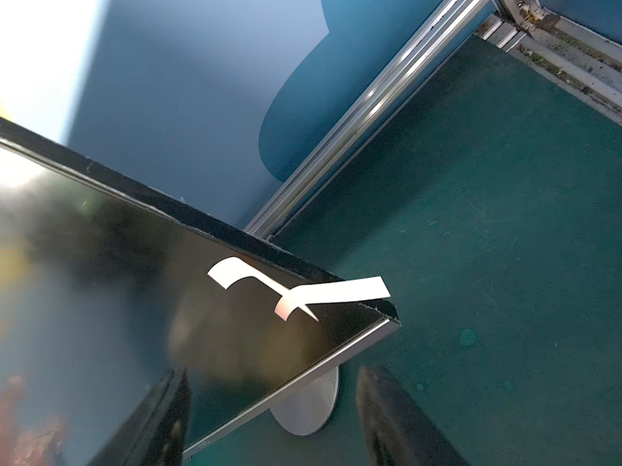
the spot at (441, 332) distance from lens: 17 in
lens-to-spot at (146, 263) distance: 7 in
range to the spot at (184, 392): 4 in
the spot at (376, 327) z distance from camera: 10 in
